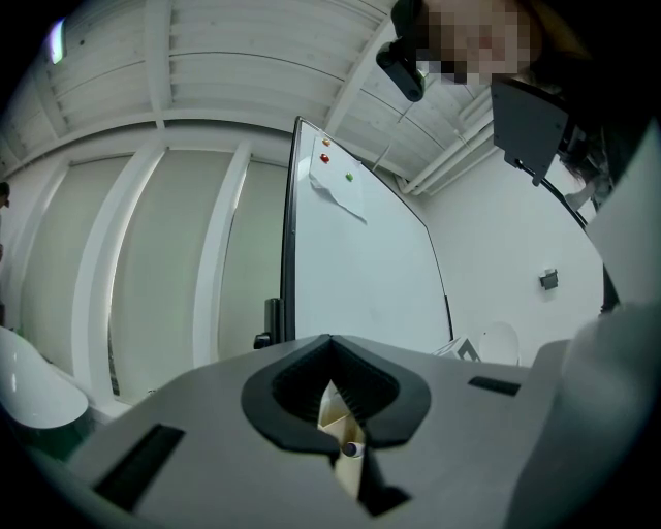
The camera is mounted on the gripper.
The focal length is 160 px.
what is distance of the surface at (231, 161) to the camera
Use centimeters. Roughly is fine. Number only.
98
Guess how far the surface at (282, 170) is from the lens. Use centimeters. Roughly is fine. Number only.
141
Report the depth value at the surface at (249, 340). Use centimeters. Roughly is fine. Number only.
86
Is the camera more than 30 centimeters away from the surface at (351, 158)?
yep
